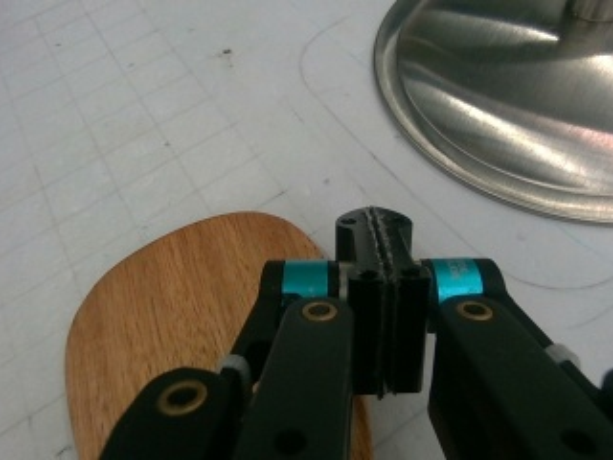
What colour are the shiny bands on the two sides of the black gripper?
Teal blue
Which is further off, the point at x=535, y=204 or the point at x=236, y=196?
the point at x=236, y=196
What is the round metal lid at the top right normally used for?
It is normally used to cover a pot or pan while cooking.
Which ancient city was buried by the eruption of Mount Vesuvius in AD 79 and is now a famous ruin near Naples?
Pompeii was buried by the eruption of Mount Vesuvius in AD 79.
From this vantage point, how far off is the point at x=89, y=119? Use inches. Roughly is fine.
7 inches
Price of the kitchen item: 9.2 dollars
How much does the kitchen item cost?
The kitchen item costs 9.2 dollars.
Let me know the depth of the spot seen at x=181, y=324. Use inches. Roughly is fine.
5 inches
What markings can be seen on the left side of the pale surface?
Faint lines form a grid of squares on the surface.
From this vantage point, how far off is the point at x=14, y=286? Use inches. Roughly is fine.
5 inches
